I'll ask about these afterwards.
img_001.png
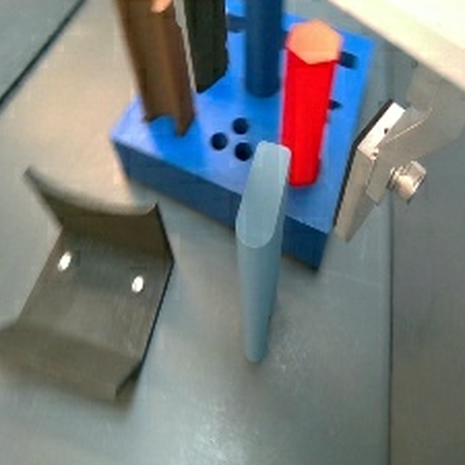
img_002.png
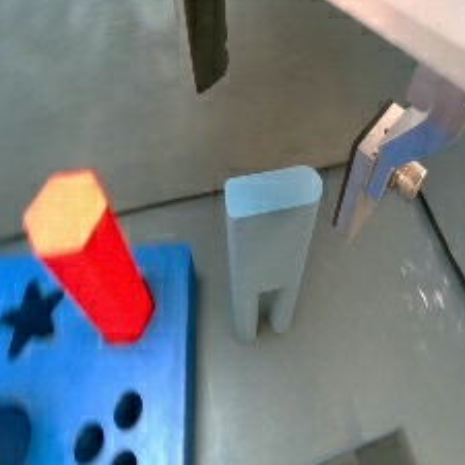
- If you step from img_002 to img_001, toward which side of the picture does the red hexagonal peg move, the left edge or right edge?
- Right edge
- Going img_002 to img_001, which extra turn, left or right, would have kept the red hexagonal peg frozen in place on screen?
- Right
